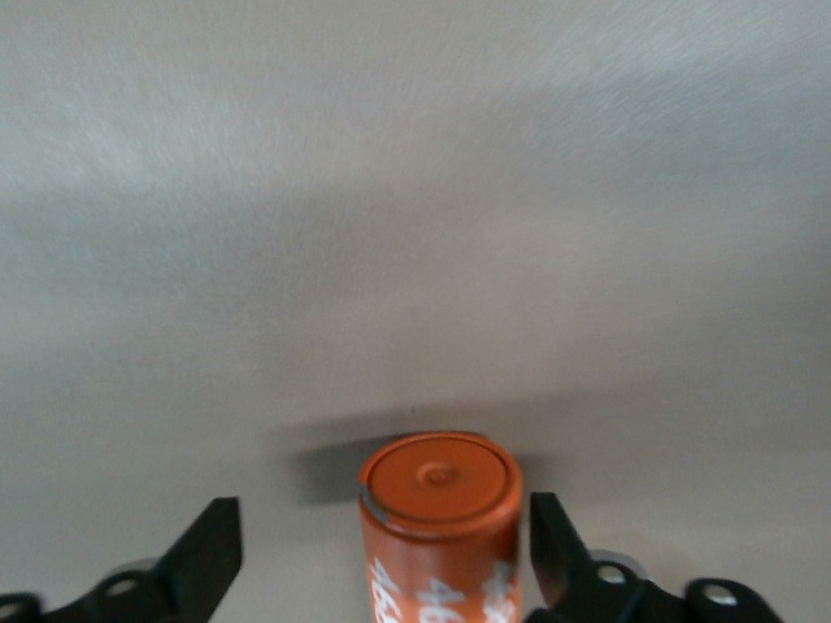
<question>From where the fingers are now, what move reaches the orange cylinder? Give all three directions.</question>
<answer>right: 1.6 cm, up: 1.7 cm, back: 3.2 cm</answer>
